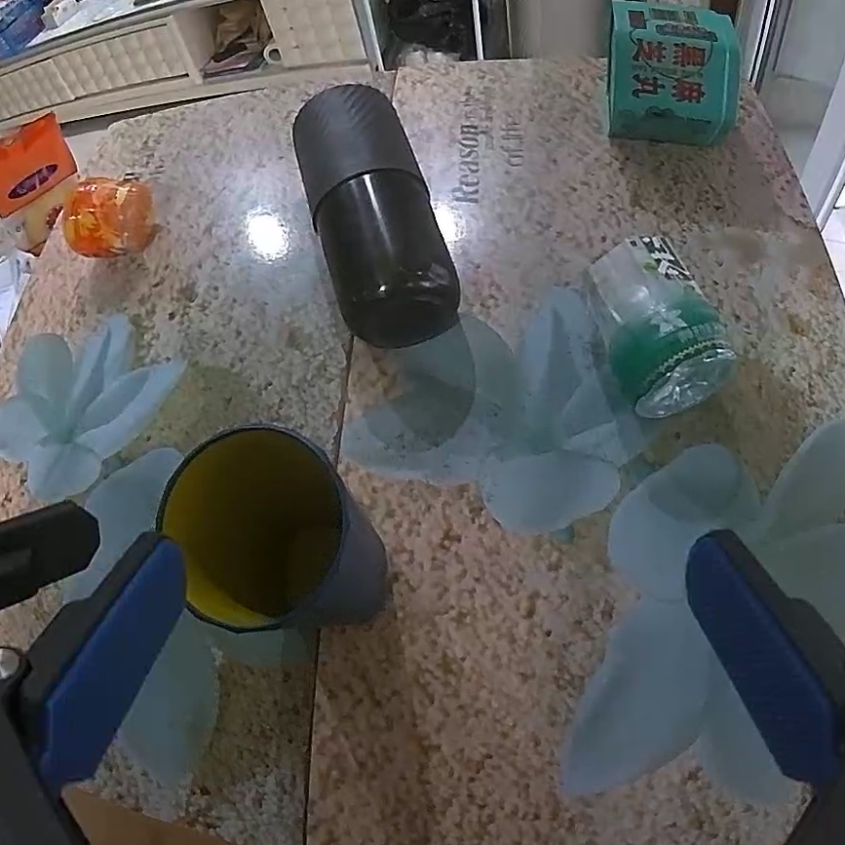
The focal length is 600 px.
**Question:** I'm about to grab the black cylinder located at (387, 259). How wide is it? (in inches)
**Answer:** Around 2.6 inches across.

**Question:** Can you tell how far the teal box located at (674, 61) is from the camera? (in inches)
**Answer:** That's 13.4 inches.

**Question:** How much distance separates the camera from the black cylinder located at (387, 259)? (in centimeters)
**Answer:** I'd say 31.0 centimeters.

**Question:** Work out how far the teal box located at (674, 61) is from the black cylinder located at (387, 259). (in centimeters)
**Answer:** 23.5 centimeters

